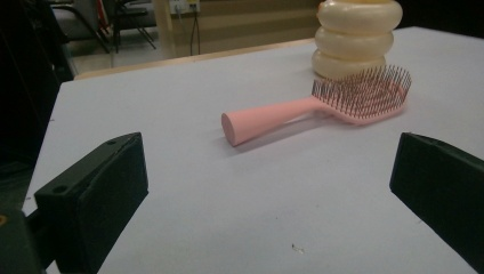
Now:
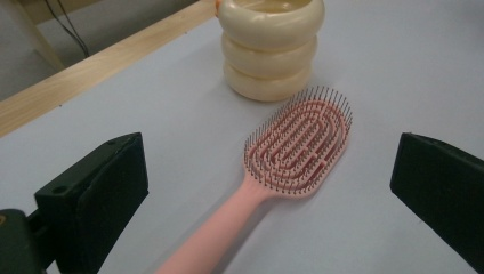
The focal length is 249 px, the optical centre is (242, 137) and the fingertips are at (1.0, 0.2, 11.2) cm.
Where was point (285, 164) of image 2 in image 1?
[343, 103]
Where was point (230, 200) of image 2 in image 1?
[292, 101]
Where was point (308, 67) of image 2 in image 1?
[382, 60]
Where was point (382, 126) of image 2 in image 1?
[440, 105]
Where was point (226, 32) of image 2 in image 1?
[322, 23]
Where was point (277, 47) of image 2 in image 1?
[358, 29]
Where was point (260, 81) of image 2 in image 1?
[339, 61]
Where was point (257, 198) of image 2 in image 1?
[313, 104]
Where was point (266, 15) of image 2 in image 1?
[354, 6]
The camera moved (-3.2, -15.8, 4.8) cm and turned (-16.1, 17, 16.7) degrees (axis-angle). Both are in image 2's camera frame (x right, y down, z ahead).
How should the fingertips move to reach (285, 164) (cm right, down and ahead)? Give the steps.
Same point in image 1: (343, 103)
Lens distortion: small
Without the rotation = (343, 103) rotated by (16.1, -17, -16.7) degrees = (246, 14)
Parallax in y = 14 - 164 = -150 px
Pixels from centre = 14 - 137 = -123 px
Depth = (focal length * move down - pixels from centre * move ahead) / parallax = (249 * (-15.8) - (-123) * 4.8) / (-150) = (-3934.2 - (-590.4)) / (-150) = -3343.8 / (-150) = 22.3 cm
Right of the camera = (x - centre x) * depth / focal length = (285 - 242) * 22.3 / 249 = 3.9 cm
Down from the camera = (y - centre y) * depth / focal length = (164 - 137) * 22.3 / 249 = 2.4 cm
Offset = (right, down, depth) - fingertips = (3.9, 2.4, 22.3) - (1.0, 0.2, 11.2) = (2.9, 2.2, 11.1) cm
If I closed now, would that point be between the fingertips? no
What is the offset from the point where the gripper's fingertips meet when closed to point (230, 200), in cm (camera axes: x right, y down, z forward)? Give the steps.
Same point in image 1: (292, 101)
Lens distortion: small
Without the rotation = (292, 101) rotated by (16.1, -17, -16.7) degrees = (195, 22)
Parallax in y = 22 - 200 = -178 px
Pixels from centre = 22 - 137 = -115 px
Depth = (focal length * move down - pixels from centre * move ahead) / parallax = (249 * (-15.8) - (-115) * 4.8) / (-178) = (-3934.2 - (-552)) / (-178) = -3382.2 / (-178) = 19.0 cm
Right of the camera = (x - centre x) * depth / focal length = (230 - 242) * 19.0 / 249 = -0.9 cm
Down from the camera = (y - centre y) * depth / focal length = (200 - 137) * 19.0 / 249 = 4.8 cm
Offset = (right, down, depth) - fingertips = (-0.9, 4.8, 19.0) - (1.0, 0.2, 11.2) = (-1.9, 4.6, 7.8) cm
If I closed now, would that point be between the fingertips? no
